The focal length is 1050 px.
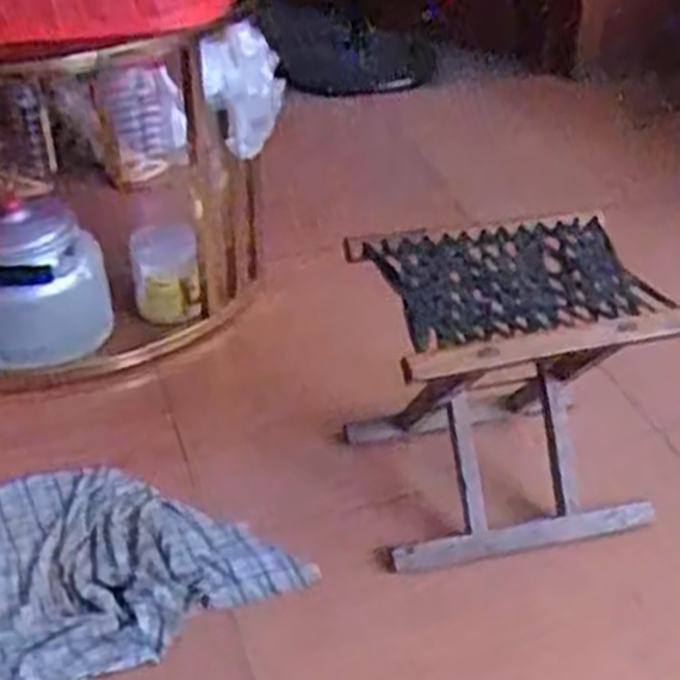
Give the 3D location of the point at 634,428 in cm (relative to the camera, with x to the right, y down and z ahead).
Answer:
(37.9, 11.4, 132.1)

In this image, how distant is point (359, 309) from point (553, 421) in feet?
1.012

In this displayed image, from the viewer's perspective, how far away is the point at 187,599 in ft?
3.646

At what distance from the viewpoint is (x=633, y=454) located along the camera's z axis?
1.301m

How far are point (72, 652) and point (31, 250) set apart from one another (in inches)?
20.83

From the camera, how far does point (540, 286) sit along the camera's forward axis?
1.144 m

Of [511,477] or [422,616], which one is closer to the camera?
[422,616]

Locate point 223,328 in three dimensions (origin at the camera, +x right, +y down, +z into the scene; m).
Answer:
(-0.163, -0.016, 1.498)

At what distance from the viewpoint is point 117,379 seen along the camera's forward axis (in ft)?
4.702

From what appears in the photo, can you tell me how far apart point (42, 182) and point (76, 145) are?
0.130 m

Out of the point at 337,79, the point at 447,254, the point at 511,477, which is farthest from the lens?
the point at 337,79

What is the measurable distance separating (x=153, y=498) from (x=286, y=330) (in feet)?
1.109

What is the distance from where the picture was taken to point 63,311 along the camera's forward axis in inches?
55.23

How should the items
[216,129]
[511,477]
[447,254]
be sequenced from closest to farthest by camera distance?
[447,254] < [511,477] < [216,129]

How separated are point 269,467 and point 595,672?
50.2 centimetres

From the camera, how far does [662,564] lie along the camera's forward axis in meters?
1.072

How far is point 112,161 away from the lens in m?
1.791

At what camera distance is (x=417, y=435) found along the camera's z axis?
1.337 m

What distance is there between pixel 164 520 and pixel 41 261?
0.387m

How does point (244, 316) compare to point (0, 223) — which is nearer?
point (0, 223)

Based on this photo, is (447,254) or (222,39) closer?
(447,254)

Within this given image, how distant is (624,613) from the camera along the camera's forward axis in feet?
3.448

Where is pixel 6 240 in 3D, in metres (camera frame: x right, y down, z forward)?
(-0.419, -0.125, 1.360)
